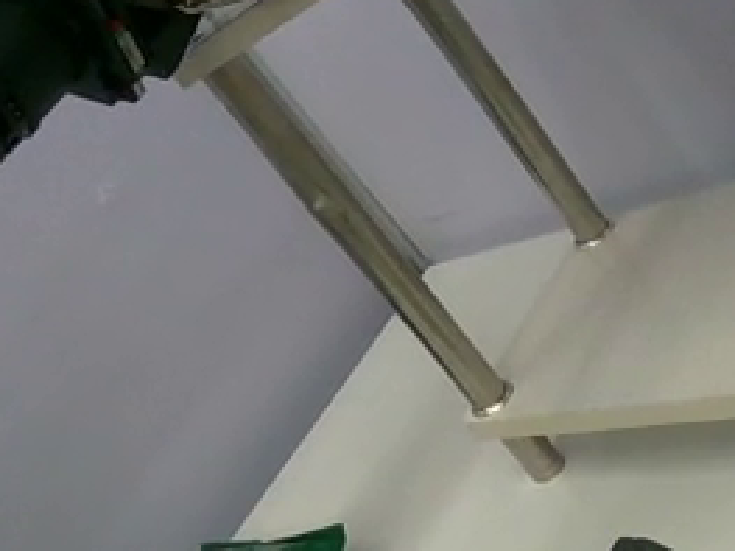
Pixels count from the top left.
Q: Estimate the distance that separates the surface at (213, 116) and the surface at (297, 334).
A: 0.219 m.
Q: Which one is more in the foreground, the surface at (375, 177) or the surface at (308, 518)?
A: The surface at (308, 518).
Q: What is the direct line distance between the surface at (308, 518) and the surface at (219, 267)?
A: 0.269 m.
Q: From this vantage point, how far off is the surface at (213, 116)?
A: 1.041 m.
Q: In terms of distance from the camera, does the surface at (345, 149) exceed the surface at (512, 443)?
A: Yes.
